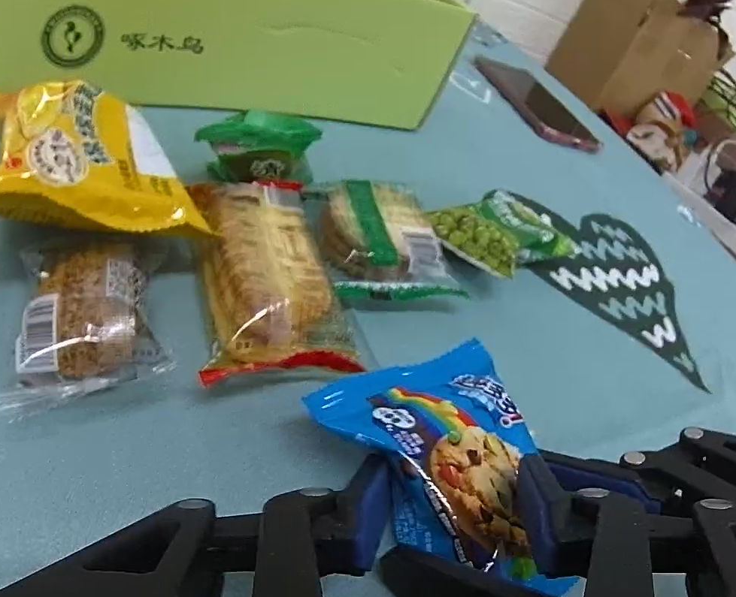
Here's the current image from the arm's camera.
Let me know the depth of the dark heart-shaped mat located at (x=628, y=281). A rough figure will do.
Close to 32 centimeters.
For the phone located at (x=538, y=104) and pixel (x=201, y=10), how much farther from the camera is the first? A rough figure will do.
23 centimeters.
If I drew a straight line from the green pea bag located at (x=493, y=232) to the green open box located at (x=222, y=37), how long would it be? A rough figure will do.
roughly 18 centimeters
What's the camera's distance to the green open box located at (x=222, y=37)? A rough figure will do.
Looks like 27 centimeters.
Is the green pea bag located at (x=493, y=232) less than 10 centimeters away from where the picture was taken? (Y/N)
N.
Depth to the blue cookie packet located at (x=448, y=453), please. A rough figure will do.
The blue cookie packet located at (x=448, y=453) sits about 14 centimeters away.
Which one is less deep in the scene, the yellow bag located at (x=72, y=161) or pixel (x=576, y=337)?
The yellow bag located at (x=72, y=161).
